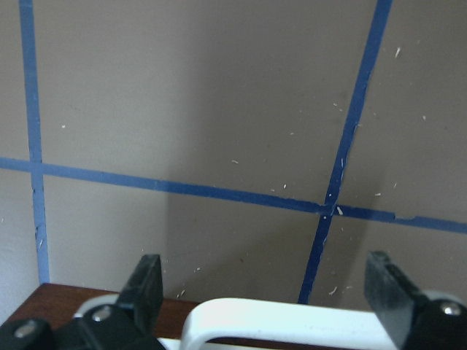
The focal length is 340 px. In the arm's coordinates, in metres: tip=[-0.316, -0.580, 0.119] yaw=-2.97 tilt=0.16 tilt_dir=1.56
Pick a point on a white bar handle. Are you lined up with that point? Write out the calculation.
White bar handle: pixel (291, 318)
Where the gripper would land: (261, 170)
Gap right in the image ≈ 0.013 m
Gap up in the image ≈ -0.026 m
Image right, in the arm's axes = (cos(yaw), sin(yaw)) = (cos(-2.97), sin(-2.97)) = (-0.985, -0.171)
Image up, in the arm's axes = (-sin(yaw), cos(yaw)) = (0.171, -0.985)
Move = gap right · image right + gap up · image up = 0.013 · (-0.985, -0.171) + (-0.026) · (0.171, -0.985) = (-0.017, 0.023) m
Target = tip + move = (-0.316, -0.580) + (-0.017, 0.023) = (-0.333, -0.557) m
Length of the move = √((-0.017)² + 0.023²) = 0.029 m
Lined up (within 0.02 m)? 0.029 ≥ 0.02, so no
